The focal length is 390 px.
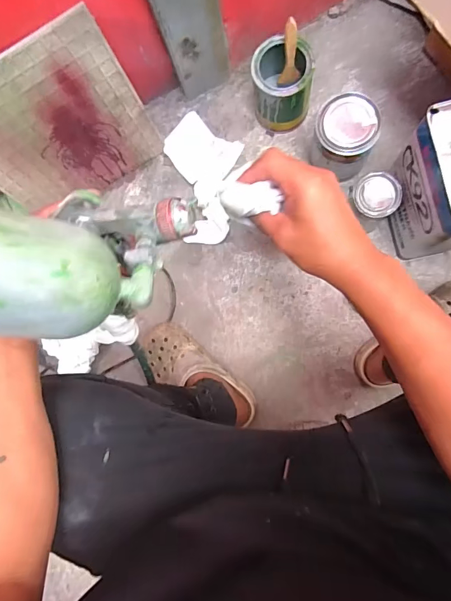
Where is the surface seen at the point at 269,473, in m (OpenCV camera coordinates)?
(0.042, 0.164, 0.368)

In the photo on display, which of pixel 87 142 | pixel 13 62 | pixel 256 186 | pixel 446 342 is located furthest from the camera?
pixel 87 142

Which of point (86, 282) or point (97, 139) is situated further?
point (97, 139)

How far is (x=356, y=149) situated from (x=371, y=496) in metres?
0.50

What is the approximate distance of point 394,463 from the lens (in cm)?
36.6

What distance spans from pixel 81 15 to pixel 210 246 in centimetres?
40.6

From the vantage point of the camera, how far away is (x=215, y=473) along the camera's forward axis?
37.3 centimetres

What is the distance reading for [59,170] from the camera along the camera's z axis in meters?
0.71

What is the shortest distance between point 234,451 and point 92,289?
0.800 feet

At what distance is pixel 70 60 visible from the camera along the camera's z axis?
0.56 metres

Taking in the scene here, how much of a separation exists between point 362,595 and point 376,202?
0.52 metres

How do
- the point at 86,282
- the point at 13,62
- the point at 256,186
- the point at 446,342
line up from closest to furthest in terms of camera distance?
the point at 86,282
the point at 446,342
the point at 256,186
the point at 13,62

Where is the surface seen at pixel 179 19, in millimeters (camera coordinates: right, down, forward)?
(-69, -422, 584)

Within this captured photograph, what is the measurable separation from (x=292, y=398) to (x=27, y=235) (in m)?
0.62

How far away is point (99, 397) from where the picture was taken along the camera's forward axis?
40.5cm

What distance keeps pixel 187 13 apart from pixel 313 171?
1.432ft

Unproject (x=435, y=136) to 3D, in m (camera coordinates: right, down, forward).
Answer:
(0.266, -0.207, 0.492)

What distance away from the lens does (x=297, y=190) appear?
31.0cm

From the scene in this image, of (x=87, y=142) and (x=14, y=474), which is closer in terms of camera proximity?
(x=14, y=474)

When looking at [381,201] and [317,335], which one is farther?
[317,335]

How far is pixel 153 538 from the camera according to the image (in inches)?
12.37

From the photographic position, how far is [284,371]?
74.6cm

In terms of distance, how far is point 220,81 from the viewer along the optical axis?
0.74m
